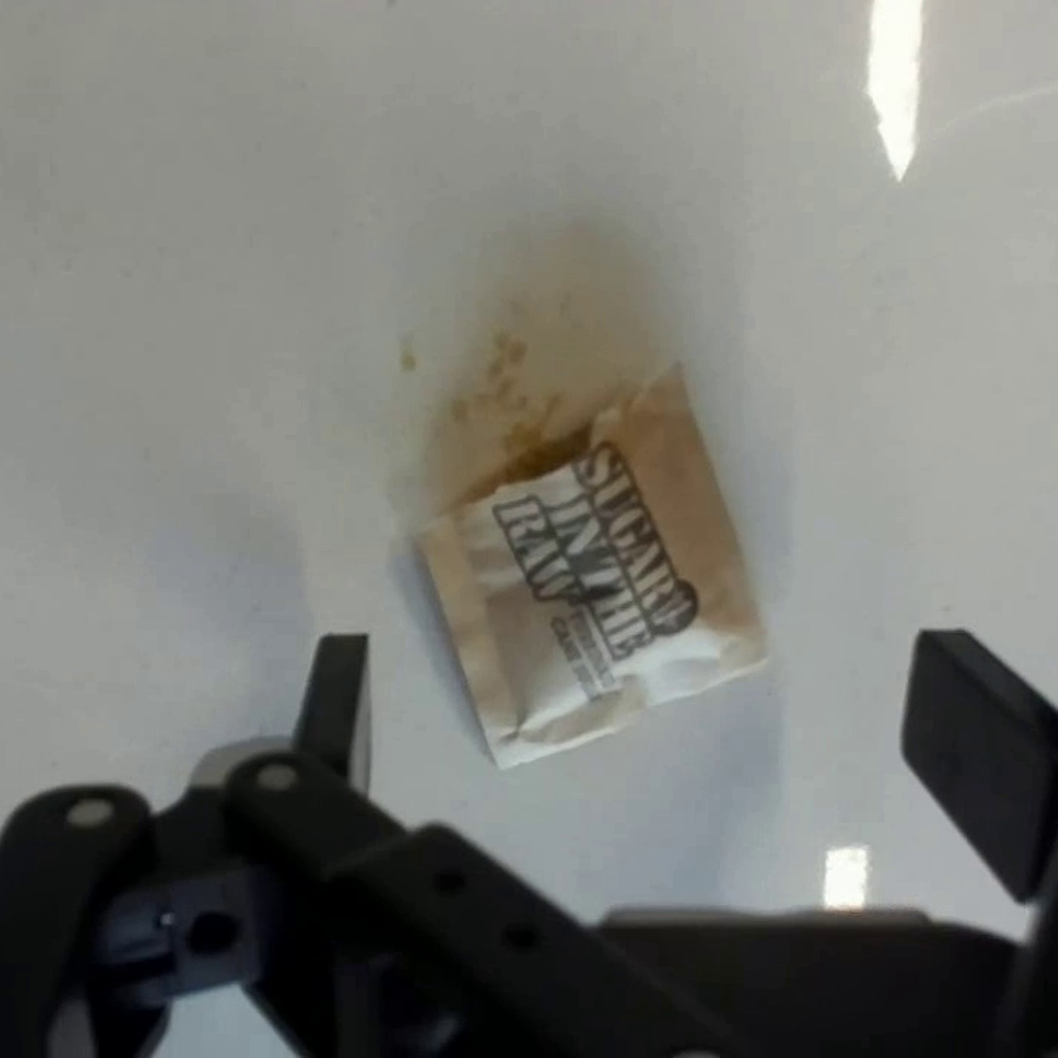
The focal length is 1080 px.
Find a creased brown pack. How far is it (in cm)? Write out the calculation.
Pixel: (585, 563)
Endpoints: (447, 618), (729, 520)
Span in the image = √((729 − 447)² + (618 − 520)²) = 299 px
Physical span ≈ 4.6 cm
Distance = focal length × physical span / span in the image = 1080 × 4.6 / 299 = 16.6 cm
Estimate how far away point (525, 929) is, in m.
0.086
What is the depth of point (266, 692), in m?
0.171
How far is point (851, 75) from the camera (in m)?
0.163
